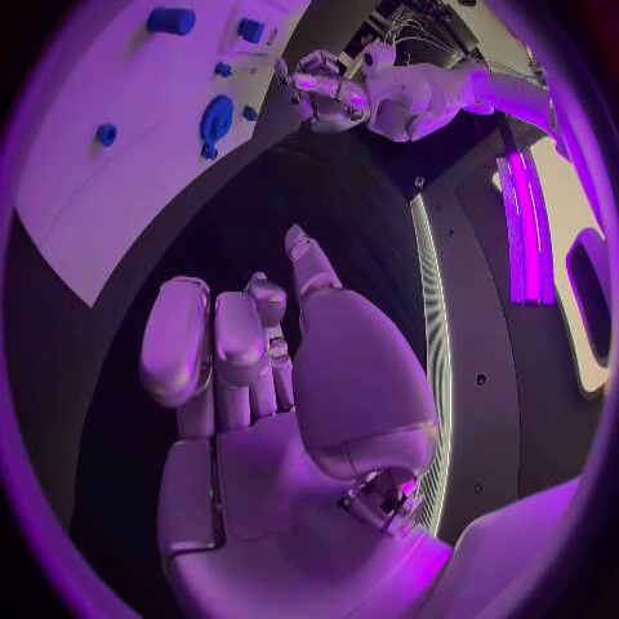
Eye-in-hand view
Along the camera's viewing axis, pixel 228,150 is 0.26 meters out.
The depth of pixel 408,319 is 1.22 meters.
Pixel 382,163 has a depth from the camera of 2.08 meters.
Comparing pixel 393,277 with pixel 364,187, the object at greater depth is pixel 364,187.
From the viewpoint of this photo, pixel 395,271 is 1.31 meters away.
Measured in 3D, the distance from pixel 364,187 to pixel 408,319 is 1.07 meters.
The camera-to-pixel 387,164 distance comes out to 2.07 meters.
